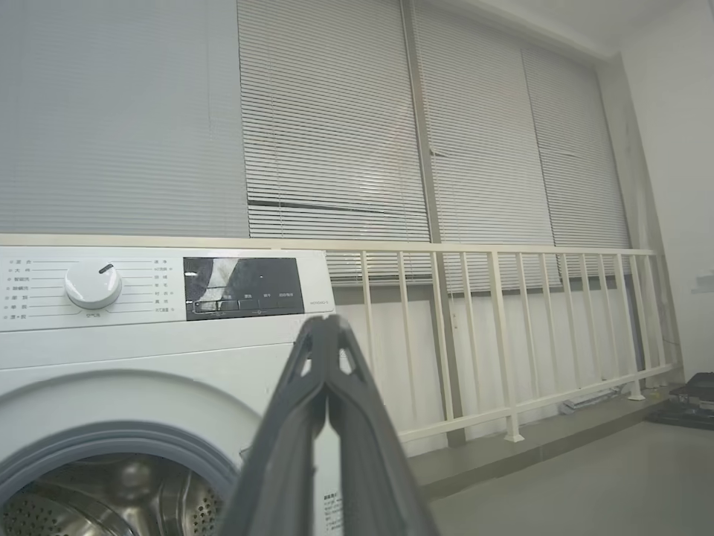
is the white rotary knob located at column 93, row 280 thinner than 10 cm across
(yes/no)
yes
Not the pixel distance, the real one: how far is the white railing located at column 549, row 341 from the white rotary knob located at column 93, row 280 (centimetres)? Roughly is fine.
172 cm
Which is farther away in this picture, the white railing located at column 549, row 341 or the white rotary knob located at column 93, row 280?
the white railing
